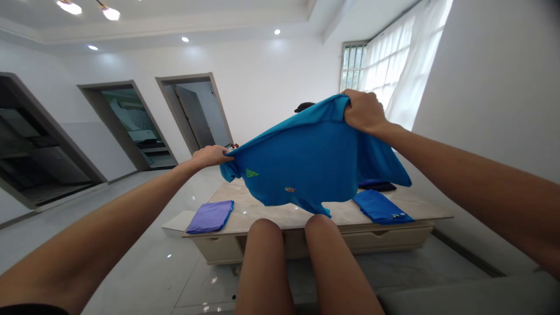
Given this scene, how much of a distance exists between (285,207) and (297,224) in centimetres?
14.1

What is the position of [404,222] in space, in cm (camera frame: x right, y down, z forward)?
(59.0, 39.7, 63.5)

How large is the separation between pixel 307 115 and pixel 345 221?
69.8 centimetres

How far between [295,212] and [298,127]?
0.635 m

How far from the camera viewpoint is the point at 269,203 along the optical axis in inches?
25.03

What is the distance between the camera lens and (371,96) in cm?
26.9

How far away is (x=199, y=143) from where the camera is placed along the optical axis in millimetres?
3251

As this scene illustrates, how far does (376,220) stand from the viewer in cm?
64.9

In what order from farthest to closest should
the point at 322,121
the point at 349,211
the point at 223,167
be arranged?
the point at 349,211
the point at 223,167
the point at 322,121

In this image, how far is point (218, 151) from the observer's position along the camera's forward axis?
0.406m

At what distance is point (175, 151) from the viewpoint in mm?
3144

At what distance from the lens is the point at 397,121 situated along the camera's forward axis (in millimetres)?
1813

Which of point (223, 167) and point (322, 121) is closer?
point (322, 121)

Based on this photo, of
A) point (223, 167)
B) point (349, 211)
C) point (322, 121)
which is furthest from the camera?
point (349, 211)

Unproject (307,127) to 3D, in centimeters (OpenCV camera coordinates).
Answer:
(7.7, -10.5, 35.2)

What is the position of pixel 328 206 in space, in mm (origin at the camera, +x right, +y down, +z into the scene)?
(294, 367, 783)

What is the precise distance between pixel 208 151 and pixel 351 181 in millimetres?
439

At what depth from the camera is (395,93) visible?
172.7 centimetres

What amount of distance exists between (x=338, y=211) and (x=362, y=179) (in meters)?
0.429

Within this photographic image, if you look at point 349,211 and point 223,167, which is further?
point 349,211

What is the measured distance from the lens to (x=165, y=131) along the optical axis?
2.747 metres

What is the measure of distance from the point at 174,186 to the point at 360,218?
812mm
